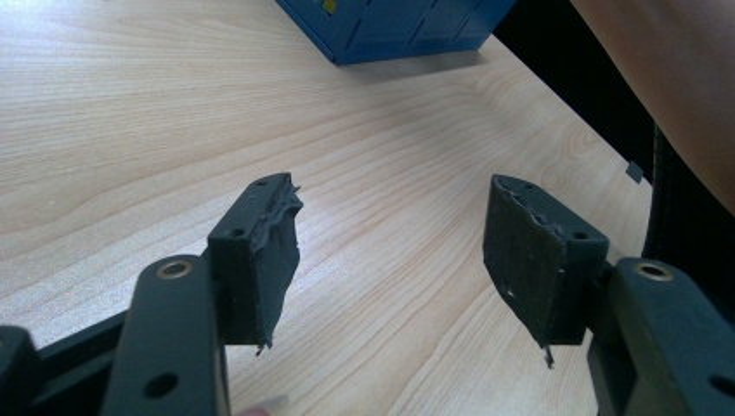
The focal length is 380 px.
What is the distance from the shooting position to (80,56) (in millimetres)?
186

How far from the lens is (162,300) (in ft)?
0.21

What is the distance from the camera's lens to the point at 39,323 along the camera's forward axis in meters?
0.12

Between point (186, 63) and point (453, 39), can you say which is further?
point (453, 39)

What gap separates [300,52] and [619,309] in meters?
0.27

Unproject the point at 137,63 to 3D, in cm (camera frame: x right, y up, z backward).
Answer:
(-12.3, 7.8, -20.0)

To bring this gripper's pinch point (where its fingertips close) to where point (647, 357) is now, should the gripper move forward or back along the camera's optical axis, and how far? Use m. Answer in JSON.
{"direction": "back", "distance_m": 0.056}

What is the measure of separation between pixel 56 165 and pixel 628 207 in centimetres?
47.0

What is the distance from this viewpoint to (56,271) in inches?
5.09

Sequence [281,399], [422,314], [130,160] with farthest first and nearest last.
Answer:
[422,314], [130,160], [281,399]

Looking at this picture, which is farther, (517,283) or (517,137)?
(517,137)

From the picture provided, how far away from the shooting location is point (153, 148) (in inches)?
6.86

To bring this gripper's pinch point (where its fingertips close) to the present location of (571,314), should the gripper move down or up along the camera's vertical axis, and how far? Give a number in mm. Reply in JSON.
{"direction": "down", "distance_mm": 21}

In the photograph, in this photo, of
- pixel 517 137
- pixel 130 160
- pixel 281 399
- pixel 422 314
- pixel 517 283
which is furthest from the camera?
pixel 517 137

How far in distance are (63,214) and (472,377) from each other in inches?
7.43

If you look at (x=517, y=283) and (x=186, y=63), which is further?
(x=186, y=63)

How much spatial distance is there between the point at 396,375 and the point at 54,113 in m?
0.19

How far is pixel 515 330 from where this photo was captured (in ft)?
0.70

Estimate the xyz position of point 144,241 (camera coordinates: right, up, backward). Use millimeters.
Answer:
(-89, -13, -149)

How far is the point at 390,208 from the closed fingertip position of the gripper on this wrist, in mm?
113

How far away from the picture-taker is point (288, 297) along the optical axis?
163 mm

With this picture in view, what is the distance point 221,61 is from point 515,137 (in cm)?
27.0

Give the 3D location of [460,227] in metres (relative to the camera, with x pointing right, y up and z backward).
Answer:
(0.060, -0.013, -0.245)

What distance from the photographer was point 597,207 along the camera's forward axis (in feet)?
1.18

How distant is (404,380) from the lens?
0.542ft

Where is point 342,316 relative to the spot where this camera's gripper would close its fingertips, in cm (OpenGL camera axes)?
(-2.1, -4.7, -5.8)

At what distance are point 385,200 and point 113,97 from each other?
0.491ft
